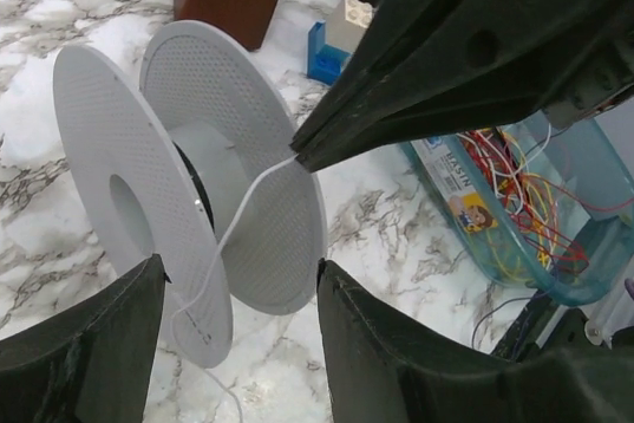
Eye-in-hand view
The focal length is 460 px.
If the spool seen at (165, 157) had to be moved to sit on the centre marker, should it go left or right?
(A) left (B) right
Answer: (B)
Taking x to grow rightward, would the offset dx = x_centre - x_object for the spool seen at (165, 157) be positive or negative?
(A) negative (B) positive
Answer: (B)
